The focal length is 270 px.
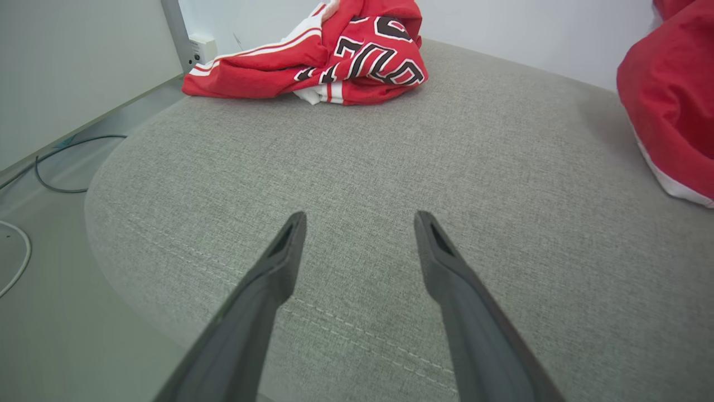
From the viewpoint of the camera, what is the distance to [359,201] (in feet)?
0.59

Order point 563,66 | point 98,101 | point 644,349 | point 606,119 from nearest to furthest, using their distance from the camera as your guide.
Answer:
point 644,349, point 606,119, point 563,66, point 98,101

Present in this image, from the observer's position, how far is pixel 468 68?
307 mm

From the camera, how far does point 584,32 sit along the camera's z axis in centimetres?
45.5

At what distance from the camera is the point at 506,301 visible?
0.15m

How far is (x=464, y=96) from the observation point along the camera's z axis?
258 millimetres

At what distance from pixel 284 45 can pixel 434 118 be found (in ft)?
0.47

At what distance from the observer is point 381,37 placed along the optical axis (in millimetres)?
229

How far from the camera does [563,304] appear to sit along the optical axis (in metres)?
0.15

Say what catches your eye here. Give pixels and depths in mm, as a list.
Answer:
- jersey (341, 55): 222 mm

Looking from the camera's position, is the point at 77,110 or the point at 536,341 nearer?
the point at 536,341

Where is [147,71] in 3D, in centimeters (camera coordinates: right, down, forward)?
(-53.5, -36.3, 65.8)

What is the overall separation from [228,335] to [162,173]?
0.19 metres

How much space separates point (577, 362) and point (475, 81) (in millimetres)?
267

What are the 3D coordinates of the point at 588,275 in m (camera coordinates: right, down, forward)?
(0.138, 0.037, 0.154)

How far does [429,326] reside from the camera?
0.472 ft

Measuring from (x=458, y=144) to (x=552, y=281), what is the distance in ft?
0.38

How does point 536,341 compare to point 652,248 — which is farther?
point 652,248
